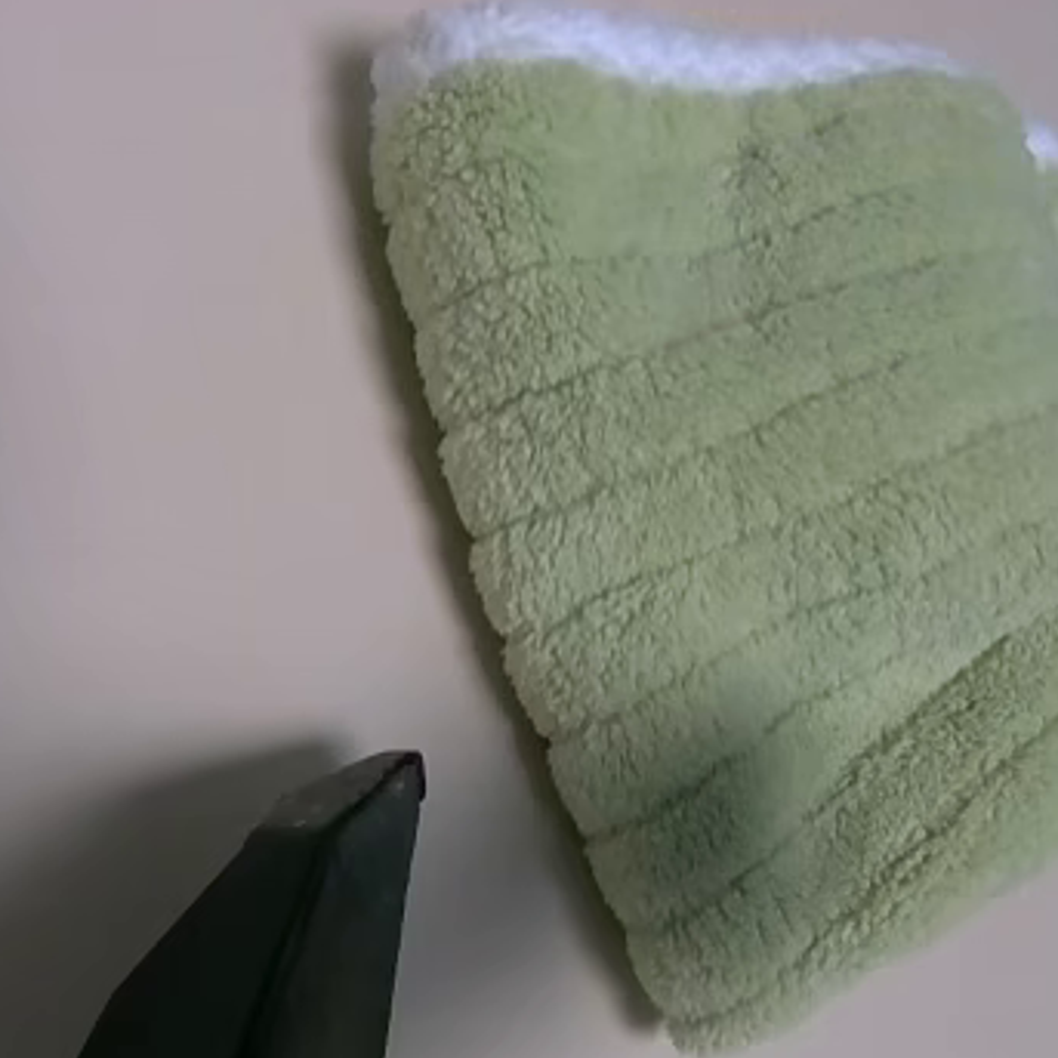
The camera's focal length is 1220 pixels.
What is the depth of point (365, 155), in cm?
14.2
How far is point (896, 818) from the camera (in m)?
0.161
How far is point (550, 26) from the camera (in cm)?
14.6
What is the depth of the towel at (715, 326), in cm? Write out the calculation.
Real size ≈ 12.8 cm
Endpoints: (542, 11), (1016, 873)
Apparent size = √((1016 − 542)² + (873 − 11)²) = 984 px
Depth = focal length × real size / apparent size = 1220 × 12.8 / 984 = 15.9 cm
